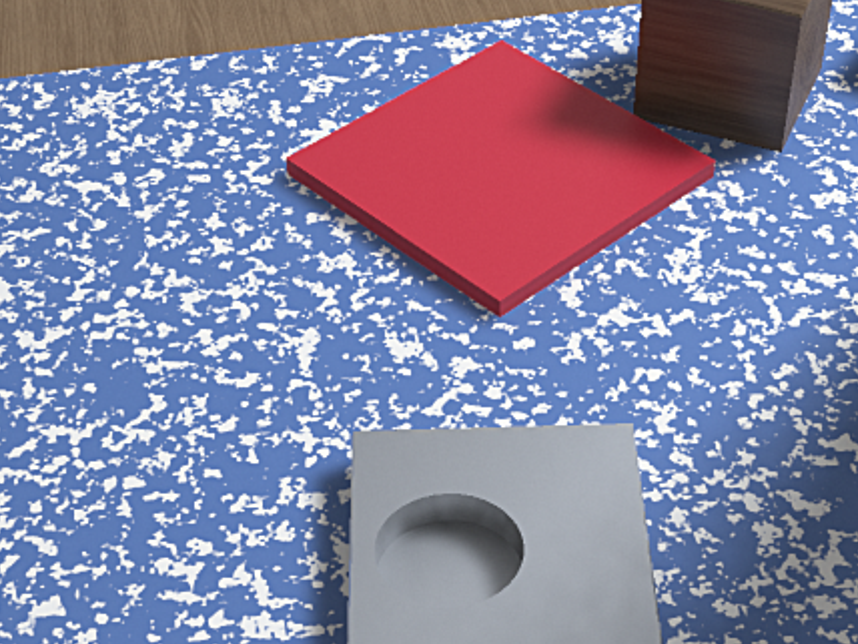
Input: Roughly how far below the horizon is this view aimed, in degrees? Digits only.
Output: 42
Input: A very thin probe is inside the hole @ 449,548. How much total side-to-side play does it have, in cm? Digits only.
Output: 3.4
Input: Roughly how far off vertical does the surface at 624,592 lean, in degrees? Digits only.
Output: 90
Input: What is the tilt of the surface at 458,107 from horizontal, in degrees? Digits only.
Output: 0
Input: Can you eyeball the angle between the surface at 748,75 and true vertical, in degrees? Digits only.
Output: 0
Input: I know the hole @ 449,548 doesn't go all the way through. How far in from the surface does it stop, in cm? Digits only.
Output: 0.9
